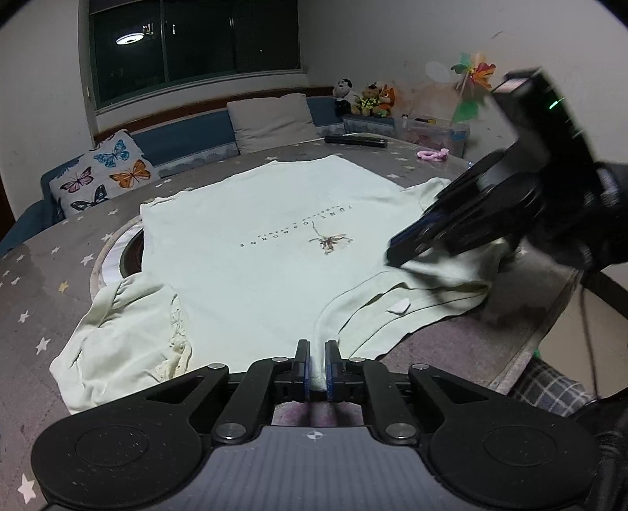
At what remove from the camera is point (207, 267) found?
285mm

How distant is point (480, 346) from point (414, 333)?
55 millimetres

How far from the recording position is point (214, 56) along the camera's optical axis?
2.041 m

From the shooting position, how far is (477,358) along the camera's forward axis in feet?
0.611

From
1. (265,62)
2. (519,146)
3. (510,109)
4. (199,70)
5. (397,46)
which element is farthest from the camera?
(265,62)

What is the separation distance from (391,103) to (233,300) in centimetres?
218.6

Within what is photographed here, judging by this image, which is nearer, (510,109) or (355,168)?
(510,109)

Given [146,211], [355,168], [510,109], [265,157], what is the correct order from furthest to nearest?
1. [265,157]
2. [355,168]
3. [146,211]
4. [510,109]

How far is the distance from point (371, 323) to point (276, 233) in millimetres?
169

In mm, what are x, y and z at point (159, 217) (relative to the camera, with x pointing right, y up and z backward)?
(-244, 89, -395)

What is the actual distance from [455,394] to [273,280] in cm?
20.3

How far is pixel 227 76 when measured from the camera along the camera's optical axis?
2.142 metres

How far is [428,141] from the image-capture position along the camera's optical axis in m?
1.506

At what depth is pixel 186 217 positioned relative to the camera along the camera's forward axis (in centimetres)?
38.4

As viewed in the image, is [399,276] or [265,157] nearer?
[399,276]

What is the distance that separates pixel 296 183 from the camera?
17.83 inches

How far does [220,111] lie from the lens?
1696 millimetres

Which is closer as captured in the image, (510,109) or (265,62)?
(510,109)

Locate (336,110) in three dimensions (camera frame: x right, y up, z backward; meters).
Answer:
(0.153, 1.343, -2.098)

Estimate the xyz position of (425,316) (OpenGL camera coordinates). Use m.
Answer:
(0.085, -0.032, -0.220)

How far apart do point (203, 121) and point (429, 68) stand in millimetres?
1566

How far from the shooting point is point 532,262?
274 mm

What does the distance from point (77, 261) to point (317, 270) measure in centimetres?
35.7
